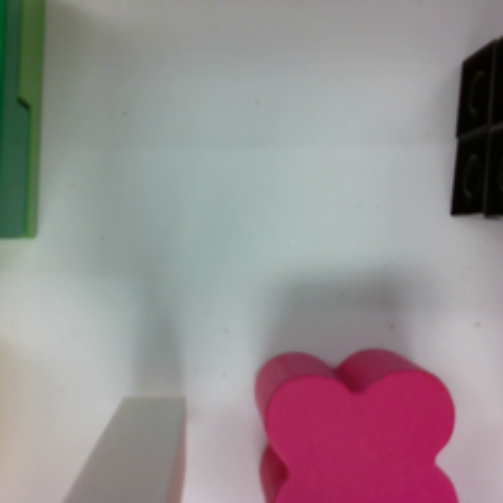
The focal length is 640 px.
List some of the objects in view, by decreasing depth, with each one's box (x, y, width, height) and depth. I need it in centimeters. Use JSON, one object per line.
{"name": "black cube block", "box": [457, 42, 38, 95], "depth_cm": 15.1}
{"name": "black cube block", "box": [450, 130, 40, 85], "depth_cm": 15.1}
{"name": "pink flower-shaped block", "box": [257, 349, 202, 154], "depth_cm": 13.6}

